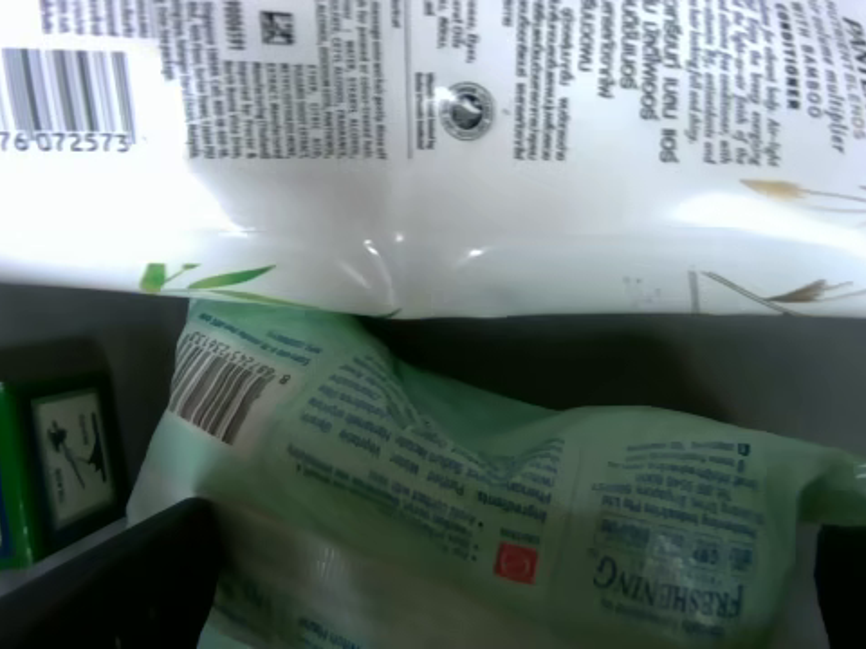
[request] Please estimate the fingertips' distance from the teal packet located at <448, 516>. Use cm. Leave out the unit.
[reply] 1.4
